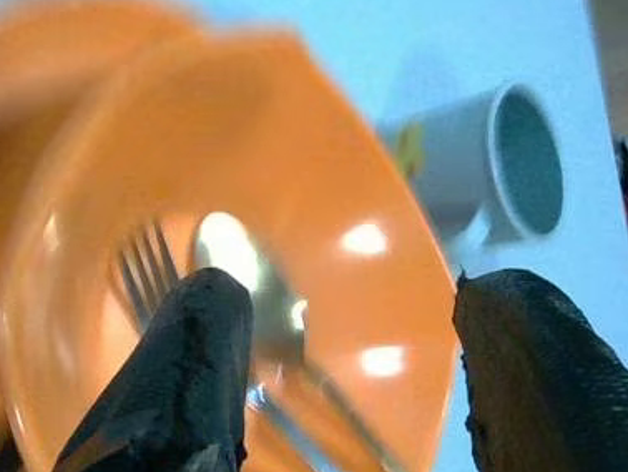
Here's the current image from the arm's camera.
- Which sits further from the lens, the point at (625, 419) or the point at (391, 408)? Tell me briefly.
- The more distant is the point at (391, 408).
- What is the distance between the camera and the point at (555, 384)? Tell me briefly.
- Close to 7.0 cm.
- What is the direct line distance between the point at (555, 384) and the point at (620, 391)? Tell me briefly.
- Around 0.6 cm, point to point.
